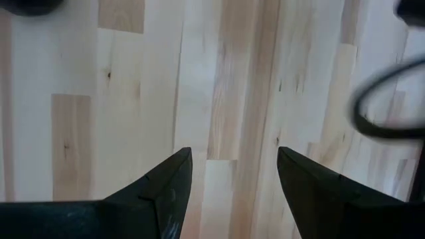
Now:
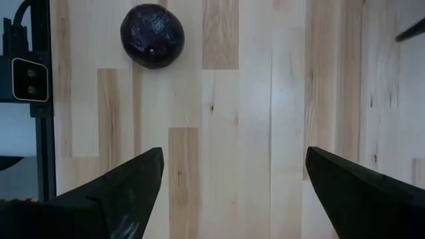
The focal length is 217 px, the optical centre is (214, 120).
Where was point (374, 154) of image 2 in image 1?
[277, 137]
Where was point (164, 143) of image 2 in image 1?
[46, 111]
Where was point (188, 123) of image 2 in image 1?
[78, 89]
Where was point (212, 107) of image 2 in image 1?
[108, 74]
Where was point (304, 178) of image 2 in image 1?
[209, 158]
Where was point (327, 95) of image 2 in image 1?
[239, 74]
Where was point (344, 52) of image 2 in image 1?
[260, 31]
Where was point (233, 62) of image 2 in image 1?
[137, 25]
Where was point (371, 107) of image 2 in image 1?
[279, 91]
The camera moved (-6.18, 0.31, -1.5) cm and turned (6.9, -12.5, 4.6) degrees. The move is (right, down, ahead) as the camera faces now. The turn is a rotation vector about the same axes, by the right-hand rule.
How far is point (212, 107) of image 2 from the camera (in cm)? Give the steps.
Same point in image 1: (108, 74)
Lens distortion: small
Without the rotation = (108, 74) rotated by (-6.9, 12.5, -4.6) degrees = (161, 109)
Parallax in x = 161 - 212 = -51 px
Pixels from centre = 161 - 214 = -53 px
Depth = (focal length * move right - pixels from centre * move ahead) / parallax = (217 * (-6.18) - (-53) * (-1.5)) / (-51) = (-1341.06 - 79.5) / (-51) = -1420.56 / (-51) = 27.9 cm
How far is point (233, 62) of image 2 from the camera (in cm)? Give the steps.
Same point in image 1: (137, 25)
Lens distortion: small
Without the rotation = (137, 25) rotated by (-6.9, 12.5, -4.6) degrees = (184, 63)
Parallax in x = 184 - 233 = -49 px
Pixels from centre = 184 - 214 = -30 px
Depth = (focal length * move right - pixels from centre * move ahead) / parallax = (217 * (-6.18) - (-30) * (-1.5)) / (-49) = (-1341.06 - 45) / (-49) = -1386.06 / (-49) = 28.3 cm
